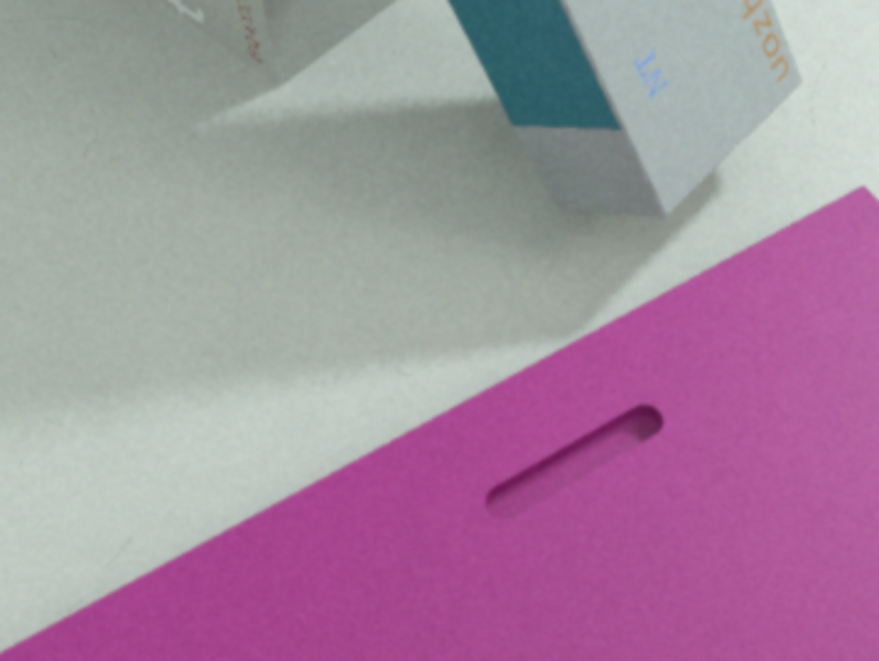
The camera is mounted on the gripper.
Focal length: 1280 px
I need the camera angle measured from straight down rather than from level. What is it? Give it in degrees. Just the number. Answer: 32
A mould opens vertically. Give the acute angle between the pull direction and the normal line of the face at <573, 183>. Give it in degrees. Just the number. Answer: 90
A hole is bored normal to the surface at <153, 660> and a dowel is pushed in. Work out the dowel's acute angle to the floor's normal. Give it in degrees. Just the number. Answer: 0
